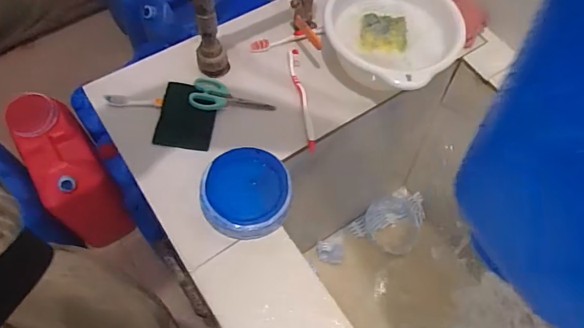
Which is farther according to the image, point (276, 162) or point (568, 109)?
point (276, 162)

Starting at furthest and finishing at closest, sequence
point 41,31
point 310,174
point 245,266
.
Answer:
point 41,31 > point 310,174 > point 245,266

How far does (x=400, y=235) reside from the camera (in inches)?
39.43

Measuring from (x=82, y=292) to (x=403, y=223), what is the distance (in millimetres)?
777

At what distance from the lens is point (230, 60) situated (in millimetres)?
703

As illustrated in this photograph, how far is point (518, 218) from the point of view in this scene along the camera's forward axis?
0.992 feet

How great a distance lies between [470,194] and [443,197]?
0.687 meters

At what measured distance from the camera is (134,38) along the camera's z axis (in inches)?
61.17

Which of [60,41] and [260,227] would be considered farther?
[60,41]

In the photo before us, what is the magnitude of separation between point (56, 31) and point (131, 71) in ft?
4.546

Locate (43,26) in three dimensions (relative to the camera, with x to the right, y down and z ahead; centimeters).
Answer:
(-95.6, -52.9, 172.7)

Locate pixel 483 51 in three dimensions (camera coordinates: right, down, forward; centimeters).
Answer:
(31.8, -18.8, 74.5)

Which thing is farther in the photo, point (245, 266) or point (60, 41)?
point (60, 41)

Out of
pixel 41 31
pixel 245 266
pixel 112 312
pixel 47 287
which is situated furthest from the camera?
pixel 41 31

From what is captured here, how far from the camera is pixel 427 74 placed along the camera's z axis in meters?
0.615

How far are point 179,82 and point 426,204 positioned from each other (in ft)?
2.091

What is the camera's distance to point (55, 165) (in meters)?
1.109

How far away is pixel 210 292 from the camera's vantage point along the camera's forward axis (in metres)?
0.539

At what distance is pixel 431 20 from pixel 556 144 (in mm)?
544

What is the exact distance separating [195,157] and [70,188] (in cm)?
62.6

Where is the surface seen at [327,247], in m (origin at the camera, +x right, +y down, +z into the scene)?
(0.077, 0.180, 0.964)

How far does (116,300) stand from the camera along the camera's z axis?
411 millimetres

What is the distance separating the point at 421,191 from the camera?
40.72 inches
